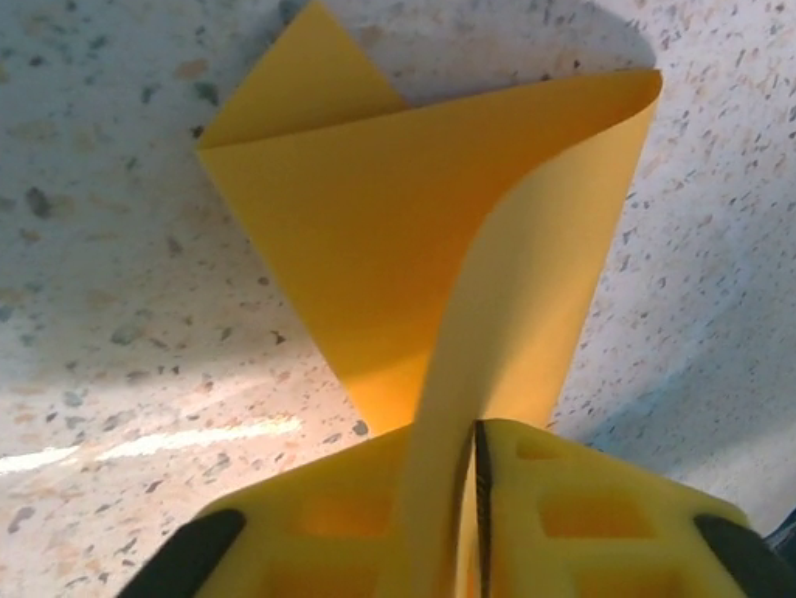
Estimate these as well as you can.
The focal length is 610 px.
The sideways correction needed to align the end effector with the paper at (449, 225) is 0.3 cm left.
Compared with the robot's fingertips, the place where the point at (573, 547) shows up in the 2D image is lower.
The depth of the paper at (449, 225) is 9.6 cm.
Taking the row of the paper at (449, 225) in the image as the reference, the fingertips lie below it.
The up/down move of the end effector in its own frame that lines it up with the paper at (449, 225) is 2.9 cm up.
